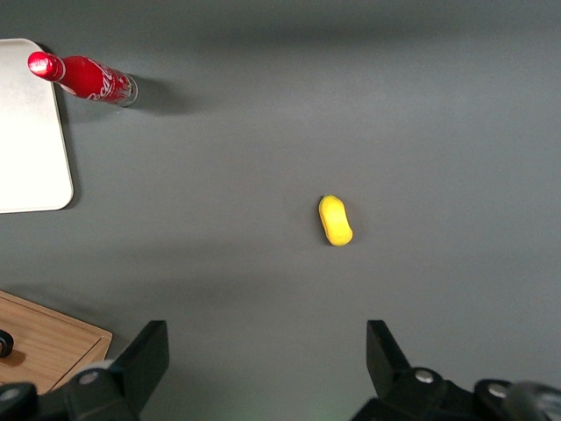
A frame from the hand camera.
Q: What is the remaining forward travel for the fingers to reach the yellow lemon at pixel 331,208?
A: 0.384m
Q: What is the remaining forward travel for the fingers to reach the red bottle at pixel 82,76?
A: 0.271m
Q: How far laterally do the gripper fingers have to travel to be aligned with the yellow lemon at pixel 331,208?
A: right: 0.082m
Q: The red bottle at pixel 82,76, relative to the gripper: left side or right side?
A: left
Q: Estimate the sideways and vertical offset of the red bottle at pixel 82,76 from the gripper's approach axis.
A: left: 0.234m, then up: 0.181m
